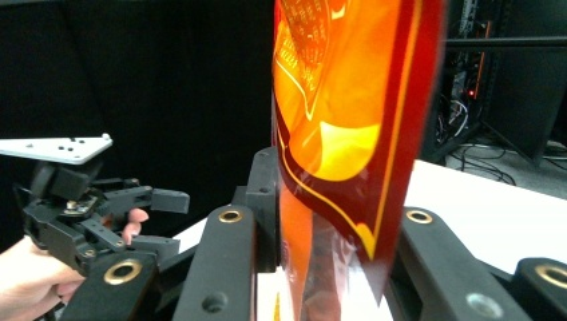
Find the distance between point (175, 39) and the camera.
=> About 1.015 m
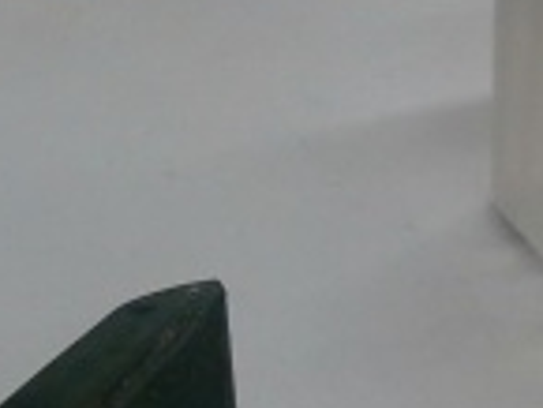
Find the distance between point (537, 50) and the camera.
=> About 0.205 m
